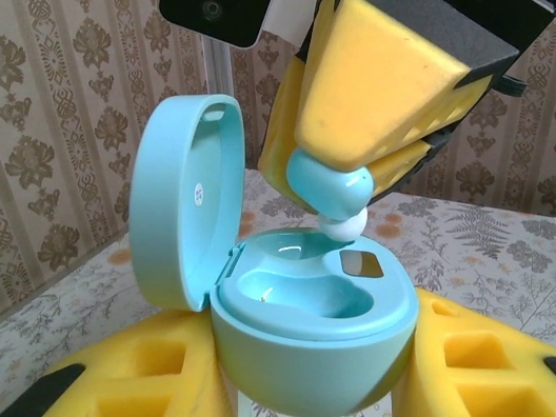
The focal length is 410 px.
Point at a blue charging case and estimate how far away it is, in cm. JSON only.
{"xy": [295, 282], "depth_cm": 8.3}
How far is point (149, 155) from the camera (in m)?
0.06
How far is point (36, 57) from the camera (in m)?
0.54
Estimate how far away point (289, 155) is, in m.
0.11
